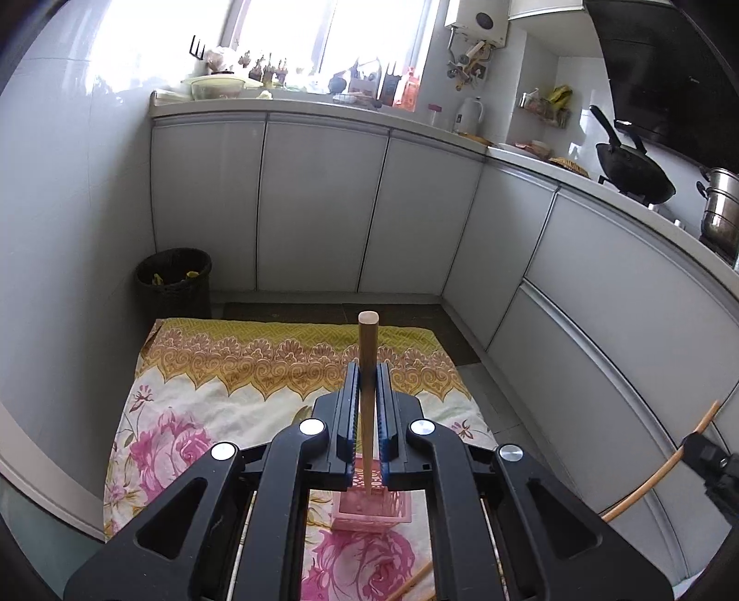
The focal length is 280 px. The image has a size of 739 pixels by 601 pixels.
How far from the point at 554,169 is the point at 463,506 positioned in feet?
2.940

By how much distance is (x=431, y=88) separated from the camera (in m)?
1.193

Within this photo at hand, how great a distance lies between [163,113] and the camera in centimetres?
55.9

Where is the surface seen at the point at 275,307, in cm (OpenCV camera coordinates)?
(-37.8, 1.8, 110.5)

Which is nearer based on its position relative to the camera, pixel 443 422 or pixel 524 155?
pixel 443 422

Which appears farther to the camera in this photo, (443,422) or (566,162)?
(566,162)

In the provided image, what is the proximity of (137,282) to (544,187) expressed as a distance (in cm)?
122.5

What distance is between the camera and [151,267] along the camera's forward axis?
71.9cm

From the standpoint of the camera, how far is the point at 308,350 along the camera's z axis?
0.514 meters

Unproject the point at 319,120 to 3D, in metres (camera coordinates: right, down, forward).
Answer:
(-0.157, -0.565, 0.748)

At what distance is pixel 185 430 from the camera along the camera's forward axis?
320 mm

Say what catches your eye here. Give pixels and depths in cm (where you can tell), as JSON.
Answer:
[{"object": "white cabinets", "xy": [324, 204], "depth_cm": 91.7}, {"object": "floral cloth", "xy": [194, 402], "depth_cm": 35.9}, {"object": "small pink holder", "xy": [370, 511]}, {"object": "dark wicker bin", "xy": [174, 282]}, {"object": "wooden chopstick", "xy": [368, 352], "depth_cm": 11.6}]

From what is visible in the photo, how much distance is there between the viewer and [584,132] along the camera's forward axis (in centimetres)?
90.6

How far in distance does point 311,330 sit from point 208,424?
27.3 cm

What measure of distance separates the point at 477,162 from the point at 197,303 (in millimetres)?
1097

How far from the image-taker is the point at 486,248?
996mm

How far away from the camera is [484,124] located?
1.251 m

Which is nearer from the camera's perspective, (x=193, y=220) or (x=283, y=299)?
(x=193, y=220)
